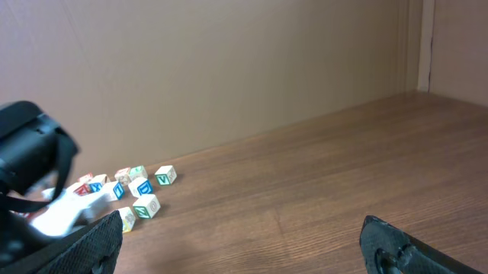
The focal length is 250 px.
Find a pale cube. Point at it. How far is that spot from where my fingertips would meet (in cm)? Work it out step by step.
Where the fingertips would meet: at (240, 227), depth ~ 9.5 cm
Pale cube: at (139, 186), depth ~ 48.8 cm
Ahead = object depth - fingertip depth = 48.8 - 9.5 = 39.3 cm
Right of the fingertips ~ -20.1 cm
Down from the fingertips ~ 6.5 cm
Distance = sqrt(ahead**2 + right**2 + down**2) = sqrt(39.3**2 + (-20.1)**2 + 6.5**2) = 44.6 cm
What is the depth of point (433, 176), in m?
0.358
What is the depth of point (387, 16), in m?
0.578
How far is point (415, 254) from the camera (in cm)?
6.6
